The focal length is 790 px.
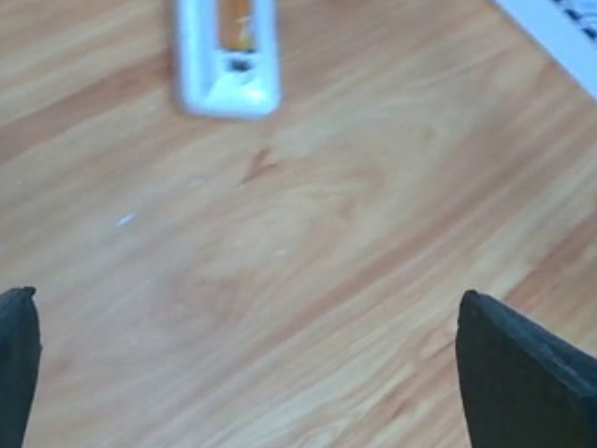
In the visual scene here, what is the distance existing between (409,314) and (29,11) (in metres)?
0.24

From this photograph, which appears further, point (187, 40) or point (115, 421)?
point (187, 40)

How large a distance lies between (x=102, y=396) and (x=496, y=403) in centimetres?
23.7

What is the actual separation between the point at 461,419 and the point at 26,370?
32.5cm

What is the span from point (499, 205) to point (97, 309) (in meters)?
0.24

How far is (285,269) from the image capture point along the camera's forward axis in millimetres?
384

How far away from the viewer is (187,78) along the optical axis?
1.171 feet

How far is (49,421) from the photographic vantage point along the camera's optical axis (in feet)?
1.04

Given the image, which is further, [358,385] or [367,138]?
[367,138]

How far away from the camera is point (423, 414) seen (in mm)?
412

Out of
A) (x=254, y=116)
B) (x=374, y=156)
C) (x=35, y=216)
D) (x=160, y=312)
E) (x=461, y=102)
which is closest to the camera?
(x=35, y=216)

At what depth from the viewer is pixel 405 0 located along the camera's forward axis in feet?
1.48

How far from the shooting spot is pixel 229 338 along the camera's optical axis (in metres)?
0.36

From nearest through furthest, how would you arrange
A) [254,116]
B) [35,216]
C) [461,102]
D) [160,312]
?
[35,216] < [160,312] < [254,116] < [461,102]

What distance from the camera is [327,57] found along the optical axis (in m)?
0.42

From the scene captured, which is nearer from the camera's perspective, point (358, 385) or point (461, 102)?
point (358, 385)

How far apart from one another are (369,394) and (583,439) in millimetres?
308

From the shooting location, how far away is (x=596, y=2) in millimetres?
532

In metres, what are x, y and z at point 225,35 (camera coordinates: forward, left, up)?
(0.362, 0.034, 0.088)

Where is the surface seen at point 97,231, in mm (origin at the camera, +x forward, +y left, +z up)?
(339, 88, -3)

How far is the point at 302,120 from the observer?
40.2 centimetres

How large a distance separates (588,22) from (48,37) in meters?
0.36

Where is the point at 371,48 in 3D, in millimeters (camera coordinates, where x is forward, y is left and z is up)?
(432, -39, 97)
